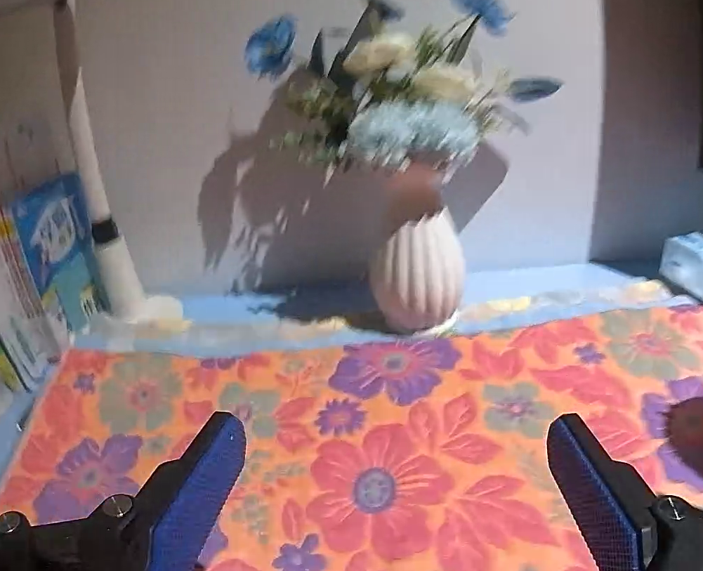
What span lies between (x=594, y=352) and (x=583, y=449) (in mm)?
310

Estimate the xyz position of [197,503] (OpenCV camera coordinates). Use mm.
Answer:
(-35, 47, 83)

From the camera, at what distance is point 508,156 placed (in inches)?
18.47

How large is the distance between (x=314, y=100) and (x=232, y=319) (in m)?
0.264

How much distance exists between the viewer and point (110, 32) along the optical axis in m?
0.400

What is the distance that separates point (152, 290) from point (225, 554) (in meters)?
0.431

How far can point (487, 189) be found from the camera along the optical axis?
49.1 cm

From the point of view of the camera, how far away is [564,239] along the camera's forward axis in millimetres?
512

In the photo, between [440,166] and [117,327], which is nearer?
[440,166]

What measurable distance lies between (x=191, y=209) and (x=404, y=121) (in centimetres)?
31.4

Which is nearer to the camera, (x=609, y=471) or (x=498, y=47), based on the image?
(x=609, y=471)

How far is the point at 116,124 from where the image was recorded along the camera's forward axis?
1.515 feet

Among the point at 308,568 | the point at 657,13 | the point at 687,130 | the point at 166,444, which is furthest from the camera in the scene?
the point at 687,130

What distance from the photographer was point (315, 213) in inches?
20.31

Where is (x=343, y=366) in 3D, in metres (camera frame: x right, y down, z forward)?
(-0.008, 0.073, 0.387)

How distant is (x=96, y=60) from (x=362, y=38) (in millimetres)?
331

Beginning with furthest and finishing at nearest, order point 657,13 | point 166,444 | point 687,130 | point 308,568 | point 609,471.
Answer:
point 687,130
point 657,13
point 166,444
point 308,568
point 609,471

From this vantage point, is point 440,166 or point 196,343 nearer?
point 440,166

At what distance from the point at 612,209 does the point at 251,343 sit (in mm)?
475

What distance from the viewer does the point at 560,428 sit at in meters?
0.097

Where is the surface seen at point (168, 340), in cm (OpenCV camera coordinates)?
(-20.3, 5.8, 44.3)

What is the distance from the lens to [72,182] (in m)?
0.476

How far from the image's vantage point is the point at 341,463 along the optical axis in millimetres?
287
